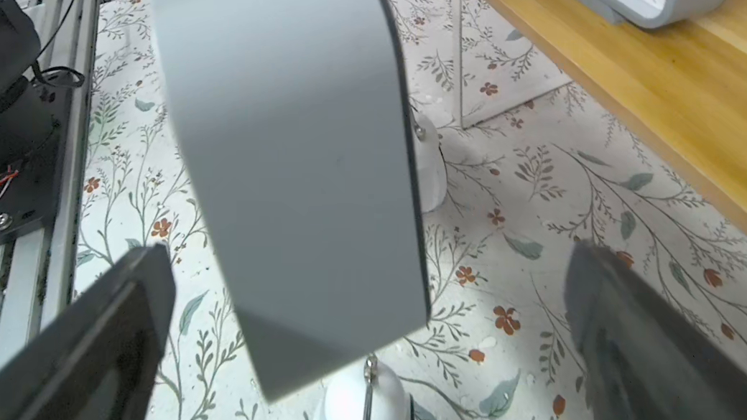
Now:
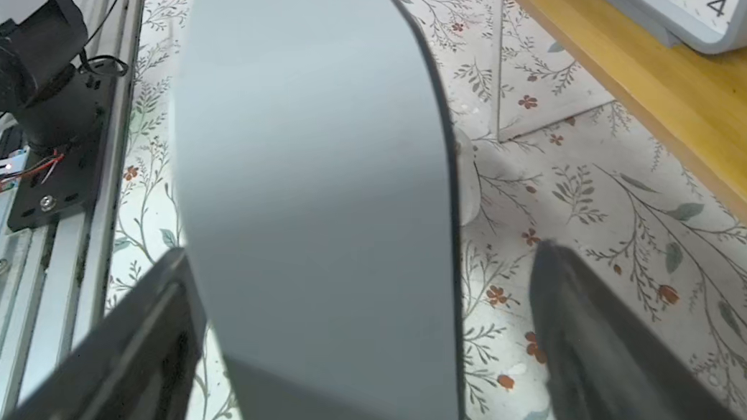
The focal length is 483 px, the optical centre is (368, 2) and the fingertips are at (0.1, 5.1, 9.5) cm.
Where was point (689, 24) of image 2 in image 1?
[631, 2]
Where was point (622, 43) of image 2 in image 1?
[573, 24]
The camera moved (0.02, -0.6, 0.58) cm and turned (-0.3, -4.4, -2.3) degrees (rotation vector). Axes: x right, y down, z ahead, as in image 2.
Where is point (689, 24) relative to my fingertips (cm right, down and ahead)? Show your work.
Same point in image 1: (631, 2)
Lens distortion: small, but non-square pixels can throw off triangulation
Depth ≈ 25.6 cm
Right of the camera = (x - centre x) × depth / focal length = (689 - 368) × 25.6 / 483 = 17.0 cm
Down from the camera = (y - centre y) × depth / focal length = (24 - 2) × 25.6 / 483 = 1.2 cm
Offset = (right, down, depth) - fingertips = (17.0, 1.2, 25.6) - (0.1, 5.1, 9.5) = (16.9, -3.9, 16.1) cm
Between the fingers? no
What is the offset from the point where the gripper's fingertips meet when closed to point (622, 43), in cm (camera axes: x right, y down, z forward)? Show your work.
Same point in image 1: (573, 24)
Lens distortion: small, but non-square pixels can throw off triangulation
Depth ≈ 27.5 cm
Right of the camera = (x - centre x) × depth / focal length = (622 - 368) × 27.5 / 483 = 14.5 cm
Down from the camera = (y - centre y) × depth / focal length = (43 - 2) × 27.5 / 483 = 2.3 cm
Offset = (right, down, depth) - fingertips = (14.5, 2.3, 27.5) - (0.1, 5.1, 9.5) = (14.4, -2.8, 18.0) cm
Between the fingers? no
